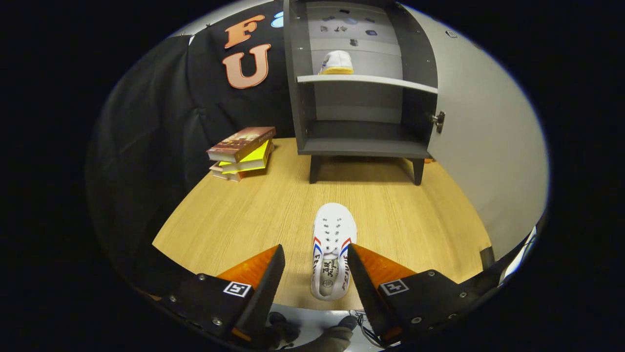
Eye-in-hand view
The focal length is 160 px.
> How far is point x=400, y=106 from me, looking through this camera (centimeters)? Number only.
45.7
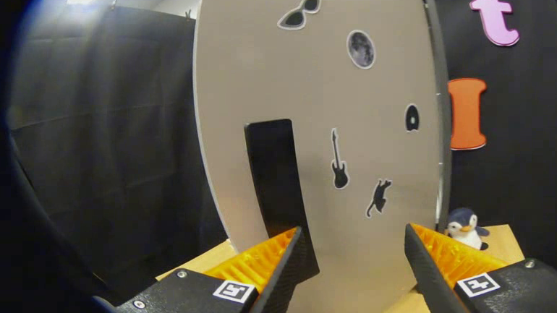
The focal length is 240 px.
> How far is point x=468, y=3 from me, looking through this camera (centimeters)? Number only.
60.9
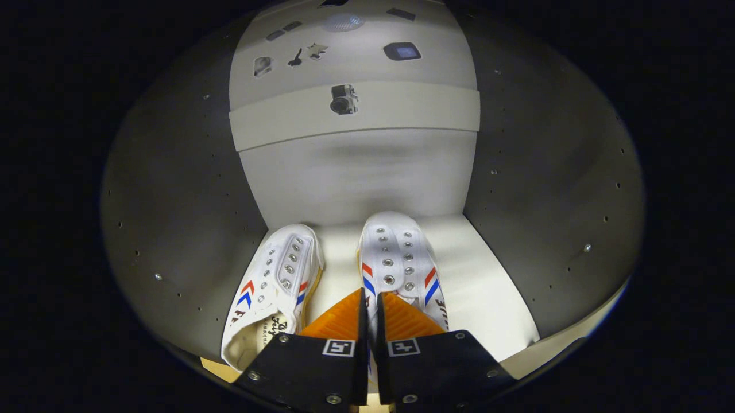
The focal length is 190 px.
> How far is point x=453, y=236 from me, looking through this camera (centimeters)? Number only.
24.0
